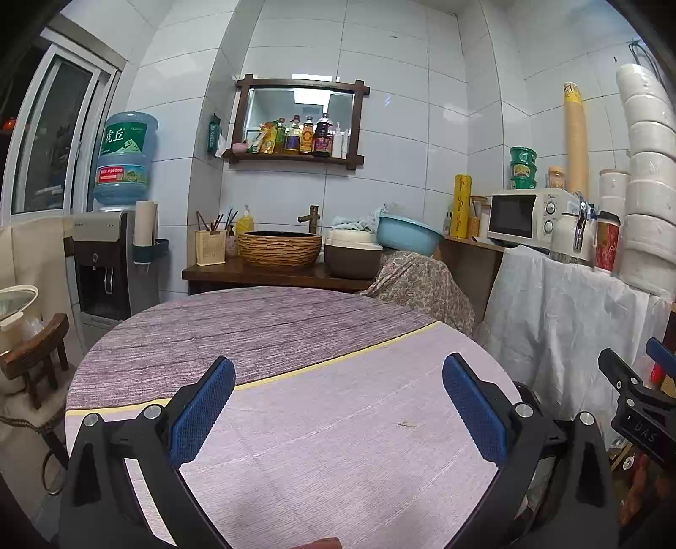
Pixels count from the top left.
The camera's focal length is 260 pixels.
Query: How far is the surface at 279,484 located from the surface at 169,338? In cm, please.
Result: 34.5
Query: What distance separates the surface at 131,399 from the camera? In cm, please.
Result: 22.9
Query: Find the real distance, not the image one, between the surface at 440,117 and the surface at 211,179. In cm, please.
Result: 139.6
